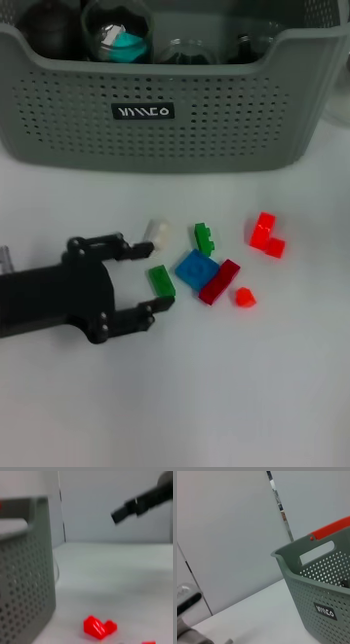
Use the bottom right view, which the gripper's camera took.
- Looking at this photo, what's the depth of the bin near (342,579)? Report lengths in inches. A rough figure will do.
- 24 inches
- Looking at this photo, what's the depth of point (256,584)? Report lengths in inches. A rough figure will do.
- 37 inches
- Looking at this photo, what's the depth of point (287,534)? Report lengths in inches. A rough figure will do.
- 38 inches
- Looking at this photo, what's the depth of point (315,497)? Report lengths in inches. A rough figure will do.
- 29 inches
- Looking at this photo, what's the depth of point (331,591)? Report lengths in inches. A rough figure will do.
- 13 inches
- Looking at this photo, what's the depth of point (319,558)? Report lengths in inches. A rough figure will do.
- 23 inches
